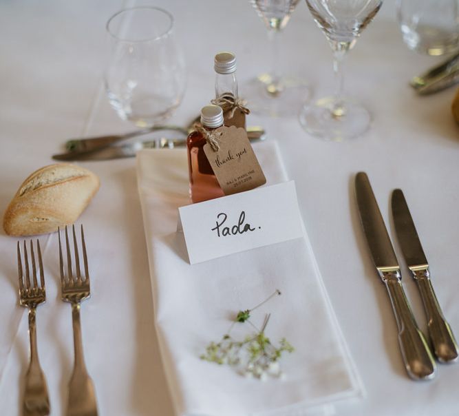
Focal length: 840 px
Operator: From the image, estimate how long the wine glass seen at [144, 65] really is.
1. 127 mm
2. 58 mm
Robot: 1.
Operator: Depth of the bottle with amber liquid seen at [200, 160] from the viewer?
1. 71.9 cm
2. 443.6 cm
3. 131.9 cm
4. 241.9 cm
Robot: 1.
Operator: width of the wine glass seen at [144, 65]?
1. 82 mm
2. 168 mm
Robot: 1.
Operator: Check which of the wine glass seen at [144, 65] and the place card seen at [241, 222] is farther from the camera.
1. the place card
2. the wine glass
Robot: 2.
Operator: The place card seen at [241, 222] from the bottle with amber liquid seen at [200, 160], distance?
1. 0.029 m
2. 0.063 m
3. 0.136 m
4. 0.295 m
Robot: 2.
